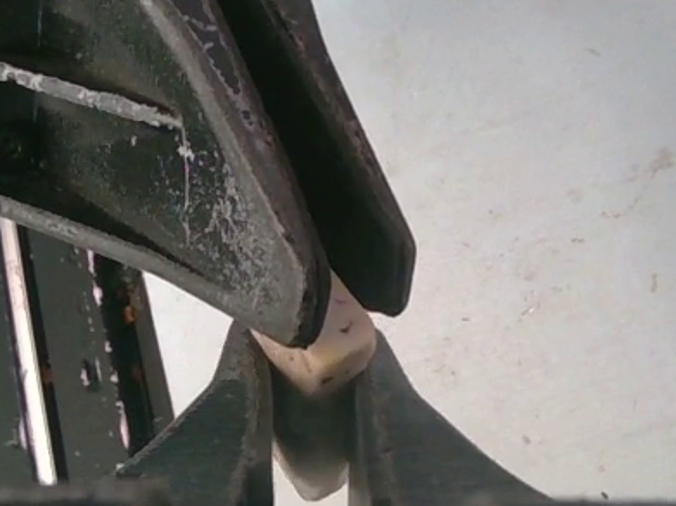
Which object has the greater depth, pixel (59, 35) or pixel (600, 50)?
Pixel (600, 50)
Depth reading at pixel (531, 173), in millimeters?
356 millimetres
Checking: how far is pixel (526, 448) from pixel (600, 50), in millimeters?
190 millimetres
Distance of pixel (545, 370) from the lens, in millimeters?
337 millimetres
